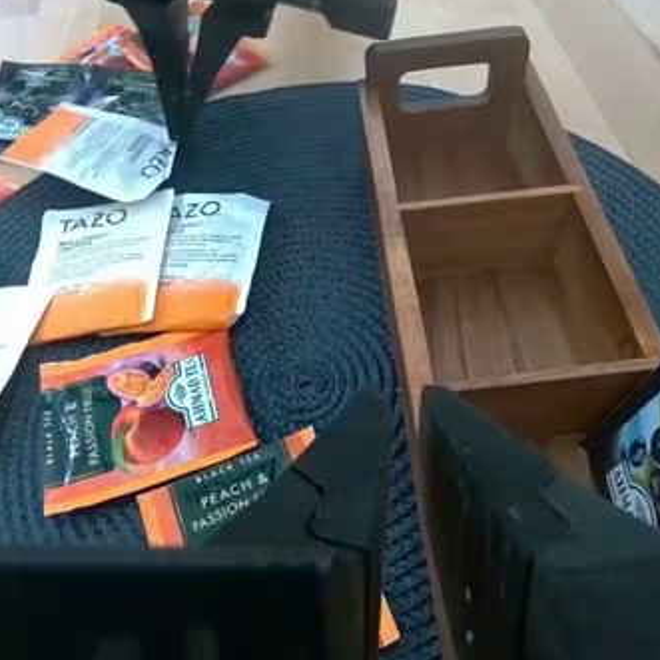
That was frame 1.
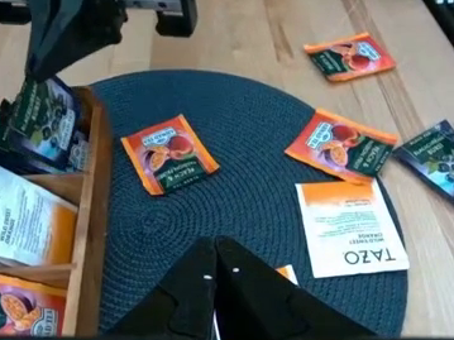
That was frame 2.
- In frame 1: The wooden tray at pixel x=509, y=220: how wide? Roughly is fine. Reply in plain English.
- The breadth of the wooden tray at pixel x=509, y=220 is about 8 centimetres.
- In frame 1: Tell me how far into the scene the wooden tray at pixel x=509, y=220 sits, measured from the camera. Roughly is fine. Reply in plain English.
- The estimated depth of the wooden tray at pixel x=509, y=220 from the camera is 25 centimetres.
